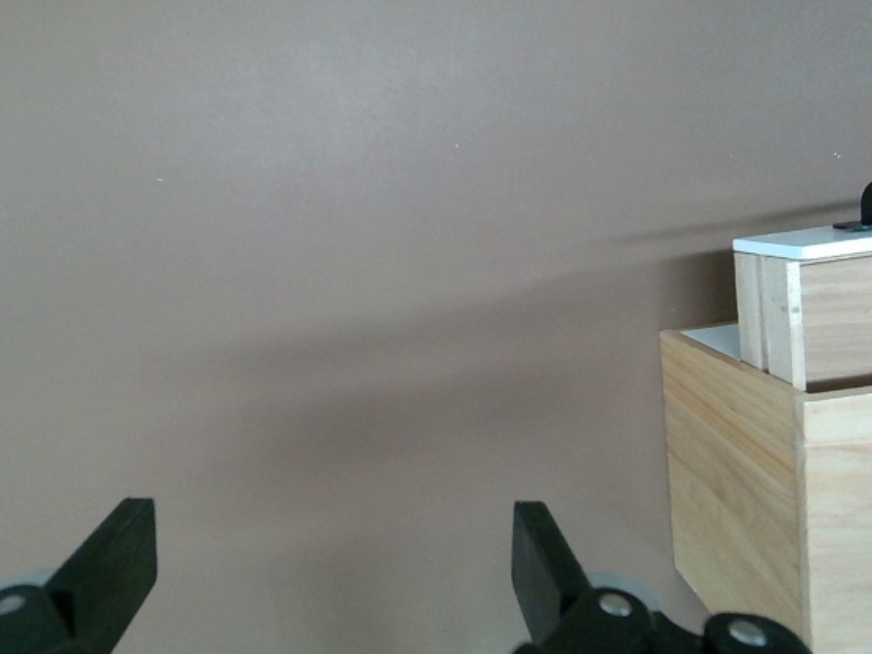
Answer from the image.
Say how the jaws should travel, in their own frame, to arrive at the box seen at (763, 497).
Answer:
11.6 inches to the right / 4.7 inches down / 10.6 inches forward.
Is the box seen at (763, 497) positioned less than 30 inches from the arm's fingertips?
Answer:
Yes.
